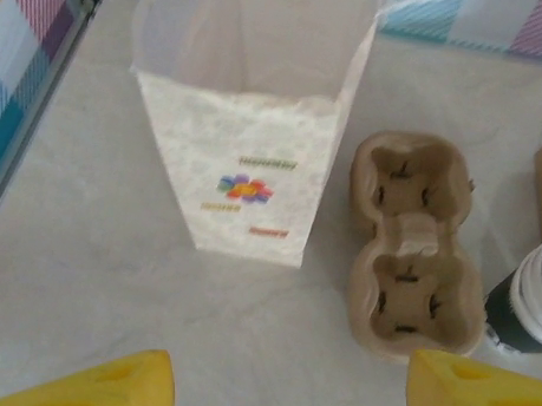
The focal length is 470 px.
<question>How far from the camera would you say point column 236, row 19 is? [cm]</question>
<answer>approx. 44.9 cm</answer>
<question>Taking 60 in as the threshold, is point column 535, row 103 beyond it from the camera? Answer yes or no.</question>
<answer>no</answer>
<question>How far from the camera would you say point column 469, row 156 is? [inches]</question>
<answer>approx. 21.3 in</answer>
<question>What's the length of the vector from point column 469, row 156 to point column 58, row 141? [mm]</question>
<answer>approx. 480 mm</answer>
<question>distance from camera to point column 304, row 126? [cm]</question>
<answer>approx. 25.3 cm</answer>
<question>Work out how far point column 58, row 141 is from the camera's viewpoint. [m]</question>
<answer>approx. 0.538 m</answer>
